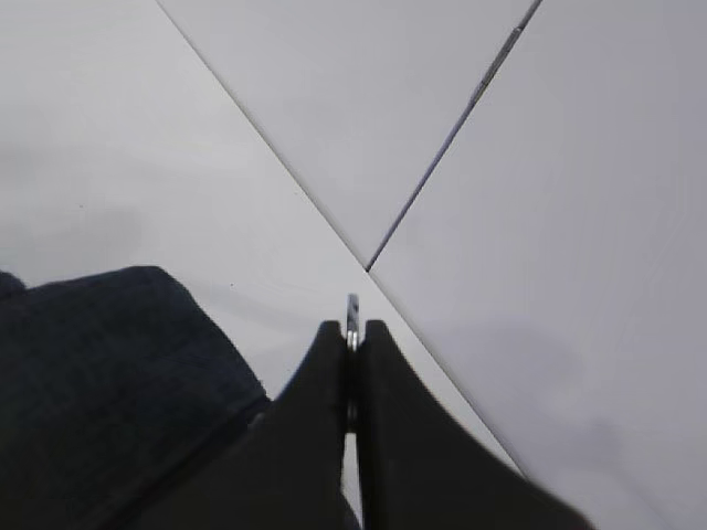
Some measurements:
Behind the spot at pixel [570, 311], at a greater camera distance, sits the spot at pixel [285, 189], by 15 centimeters.
The camera sees the spot at pixel [196, 62] at a depth of 52 centimeters.
Between the spot at pixel [479, 434] and the spot at pixel [95, 17], the greater distance from the camera belongs to the spot at pixel [95, 17].
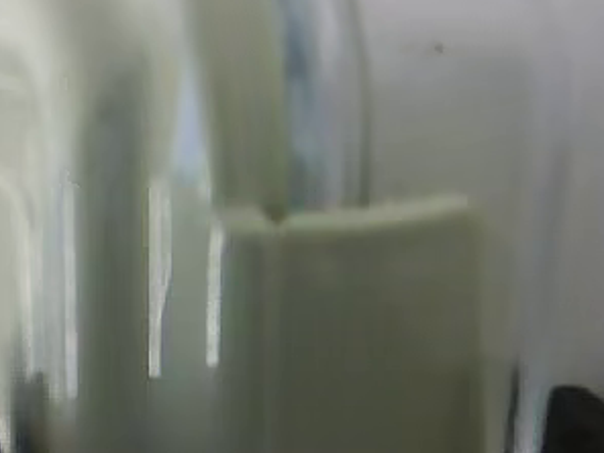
The camera sees the spot at pixel [174, 245] at a depth of 8 centimeters.
Between the spot at pixel [152, 223] and the spot at pixel [484, 129], the greater distance from the camera belongs to the spot at pixel [484, 129].
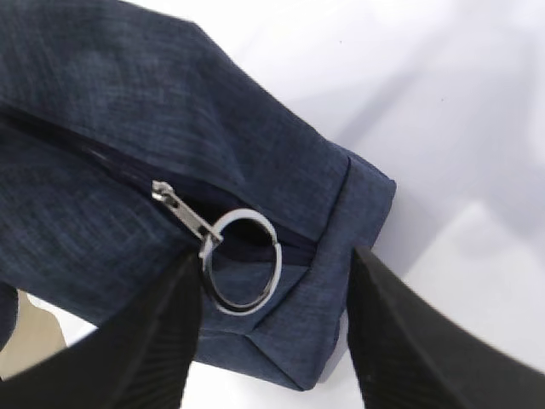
The camera sees the spot at pixel [42, 214] at a depth of 12 centimeters.
Between the spot at pixel [94, 150] and the spot at pixel [515, 272], the greater distance from the camera belongs to the spot at pixel [515, 272].
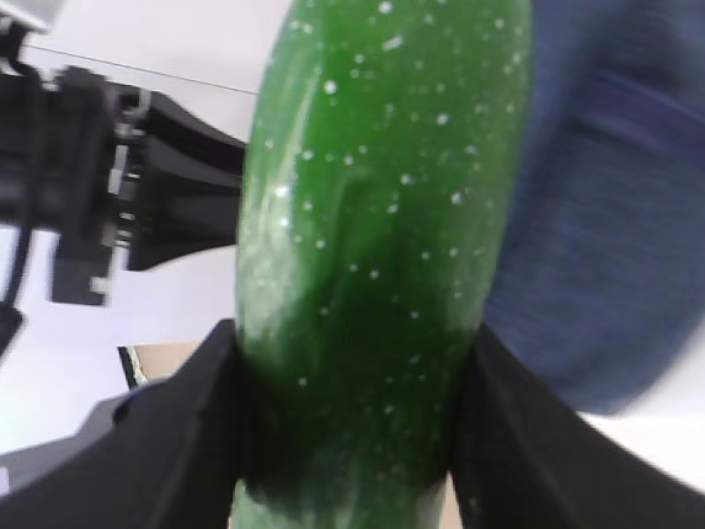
The camera sees the spot at pixel [481, 4] at a depth of 8 centimeters.
Between the spot at pixel [650, 434] and the spot at pixel [412, 372], the greater distance from the camera belongs to the spot at pixel [650, 434].
